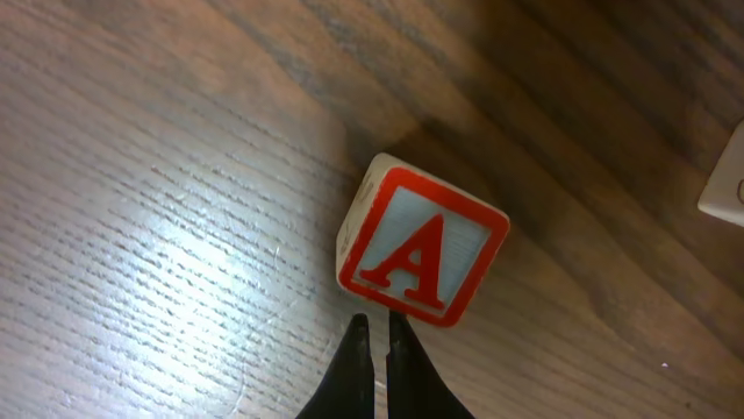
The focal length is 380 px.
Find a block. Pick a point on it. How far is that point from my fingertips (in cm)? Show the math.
Where the fingertips would meet: pixel (367, 346), depth ≈ 9.5 cm
Block: pixel (422, 234), depth ≈ 7.8 cm
Ahead = object depth - fingertip depth = 7.8 - 9.5 = -1.7 cm
Right of the fingertips ≈ 1.1 cm
Down from the fingertips ≈ -2.9 cm
Distance = sqrt(ahead^2 + right^2 + down^2) = sqrt((-1.7)^2 + 1.1^2 + (-2.9)^2) = 3.5 cm
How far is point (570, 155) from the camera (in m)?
0.109
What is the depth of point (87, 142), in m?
0.098
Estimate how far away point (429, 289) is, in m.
0.081
